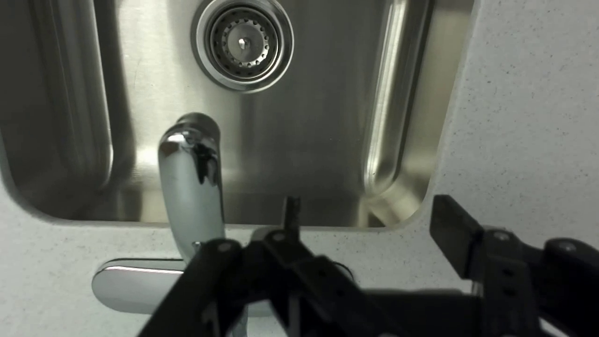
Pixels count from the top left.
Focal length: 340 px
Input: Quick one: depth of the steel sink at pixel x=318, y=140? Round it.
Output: Approximately 46 cm.
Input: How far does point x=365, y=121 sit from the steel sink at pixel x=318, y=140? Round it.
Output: Approximately 7 cm.
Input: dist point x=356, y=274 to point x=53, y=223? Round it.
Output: Approximately 29 cm.
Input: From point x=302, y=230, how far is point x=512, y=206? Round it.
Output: Approximately 21 cm.
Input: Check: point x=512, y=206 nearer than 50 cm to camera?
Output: Yes.
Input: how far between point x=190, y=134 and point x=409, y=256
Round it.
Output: Approximately 29 cm.
